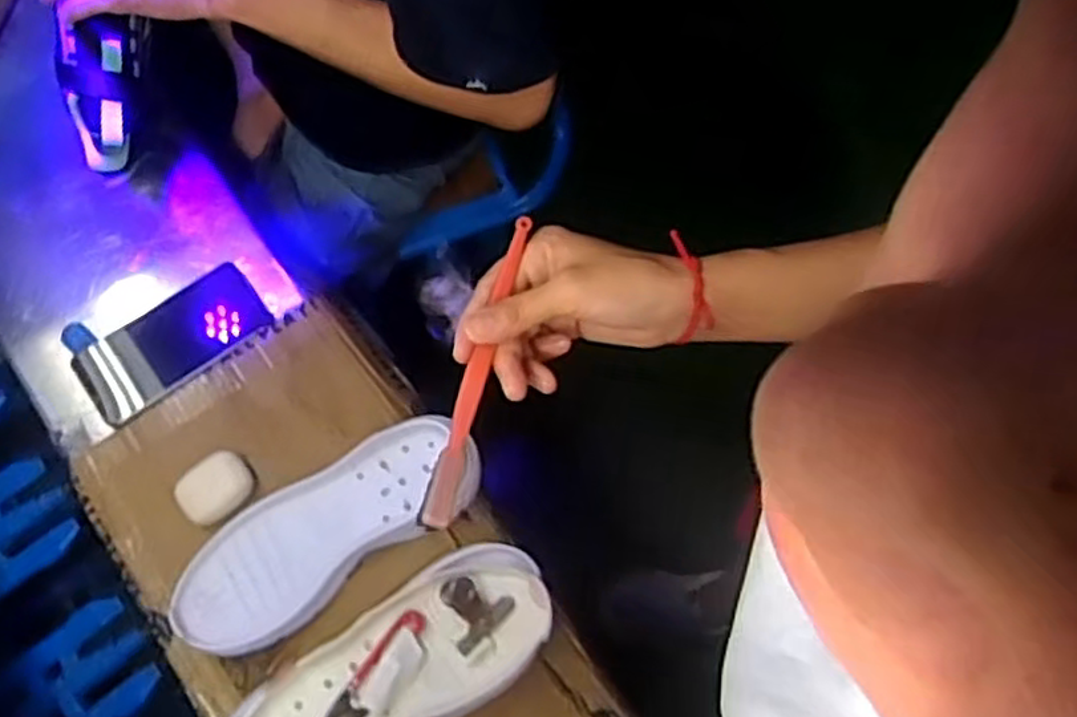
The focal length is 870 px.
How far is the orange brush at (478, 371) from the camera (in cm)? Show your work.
Edge pixels: (531, 218), (433, 529)
Actual span parallel to the image plane ≈ 16.8 cm
Apparent span = √((531 - 433)² + (529 - 218)²) = 326 px
Distance = focal length · actual span / apparent span = 870 · 16.8 / 326 = 44.8 cm
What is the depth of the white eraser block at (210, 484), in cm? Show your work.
Edge pixels: (182, 513), (248, 464)
Actual span parallel to the image plane ≈ 6.5 cm
Apparent span = √((248 - 182)² + (513 - 464)²) = 82 px
Distance = focal length · actual span / apparent span = 870 · 6.5 / 82 = 69.0 cm
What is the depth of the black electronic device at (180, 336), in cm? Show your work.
Edge pixels: (82, 385), (246, 277)
Actual span parallel to the image plane ≈ 17.1 cm
Apparent span = √((246 - 82)² + (385 - 277)²) = 196 px
Distance = focal length · actual span / apparent span = 870 · 17.1 / 196 = 75.9 cm
